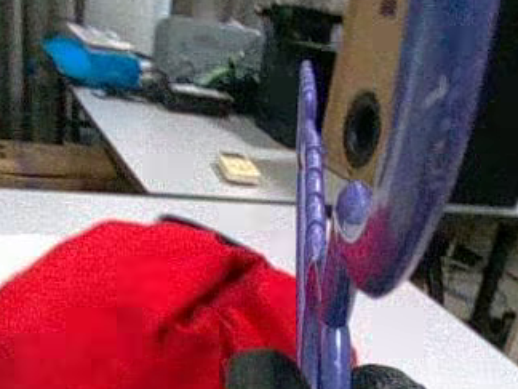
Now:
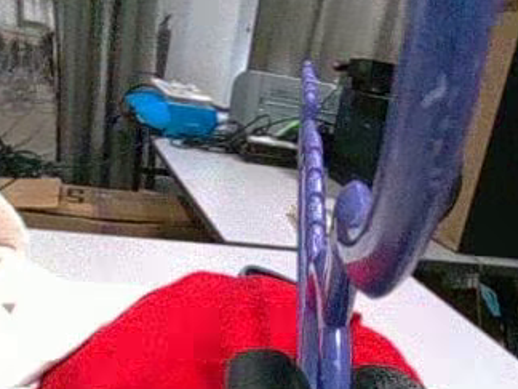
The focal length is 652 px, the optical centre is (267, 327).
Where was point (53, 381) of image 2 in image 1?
out of view
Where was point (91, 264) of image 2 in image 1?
[12, 220]
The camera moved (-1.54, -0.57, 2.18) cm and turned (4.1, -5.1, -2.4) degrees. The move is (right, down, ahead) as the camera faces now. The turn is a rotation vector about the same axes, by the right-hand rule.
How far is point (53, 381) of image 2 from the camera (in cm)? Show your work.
In image 1: out of view, so can't triangulate
Estimated depth: about 27.1 cm
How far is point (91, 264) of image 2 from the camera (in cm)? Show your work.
In image 1: (12, 220)
Lens distortion: small
Without the rotation = (12, 220) rotated by (-4.1, 5.1, 2.4) degrees = (82, 261)
Shift in x = 82 - 91 = -9 px, too small to triangulate
Estimated depth: about 66.8 cm
